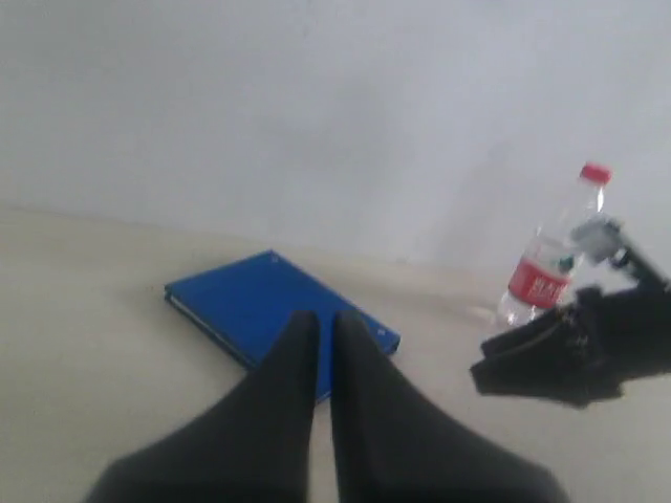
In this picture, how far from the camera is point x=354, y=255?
~729 mm

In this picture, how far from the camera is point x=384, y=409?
~74 mm

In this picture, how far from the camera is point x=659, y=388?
~620 mm

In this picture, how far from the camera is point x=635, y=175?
~741 mm

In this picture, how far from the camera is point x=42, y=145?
~578 mm

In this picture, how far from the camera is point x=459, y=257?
~763 mm

